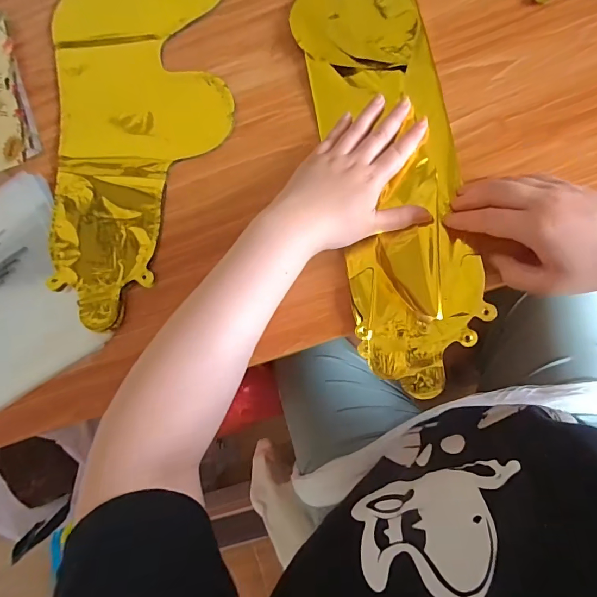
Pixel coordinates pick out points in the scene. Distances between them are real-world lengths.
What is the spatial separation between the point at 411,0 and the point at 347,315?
31.6 cm

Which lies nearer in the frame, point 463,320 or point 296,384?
point 463,320

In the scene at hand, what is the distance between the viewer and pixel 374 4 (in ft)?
1.30

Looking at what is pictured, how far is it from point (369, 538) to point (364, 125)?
343 millimetres

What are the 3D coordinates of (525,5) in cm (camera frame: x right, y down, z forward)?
(21.9, -28.0, 36.6)

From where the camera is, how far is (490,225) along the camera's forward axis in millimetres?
320

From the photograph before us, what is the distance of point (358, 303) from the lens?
14.47 inches

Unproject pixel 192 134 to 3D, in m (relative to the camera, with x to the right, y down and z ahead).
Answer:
(-0.104, -0.166, 0.427)

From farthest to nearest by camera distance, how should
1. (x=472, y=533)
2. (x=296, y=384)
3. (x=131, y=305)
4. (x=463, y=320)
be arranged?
(x=296, y=384), (x=131, y=305), (x=463, y=320), (x=472, y=533)

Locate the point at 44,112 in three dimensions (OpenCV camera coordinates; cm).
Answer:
(-27.6, -20.5, 48.2)

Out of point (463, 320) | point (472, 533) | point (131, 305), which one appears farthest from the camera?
point (131, 305)

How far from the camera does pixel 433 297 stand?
0.35 m

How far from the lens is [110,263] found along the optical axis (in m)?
0.43

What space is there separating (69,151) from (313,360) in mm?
381

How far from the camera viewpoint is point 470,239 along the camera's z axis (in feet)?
1.17

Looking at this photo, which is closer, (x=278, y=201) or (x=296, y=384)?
(x=278, y=201)

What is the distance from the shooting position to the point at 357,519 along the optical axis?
290 millimetres

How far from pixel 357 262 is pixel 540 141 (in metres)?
0.20

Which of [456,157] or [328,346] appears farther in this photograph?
[328,346]

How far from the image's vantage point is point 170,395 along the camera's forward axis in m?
0.31

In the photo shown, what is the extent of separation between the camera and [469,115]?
0.37m

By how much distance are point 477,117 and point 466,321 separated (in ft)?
0.64

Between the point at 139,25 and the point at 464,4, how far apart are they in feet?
1.13
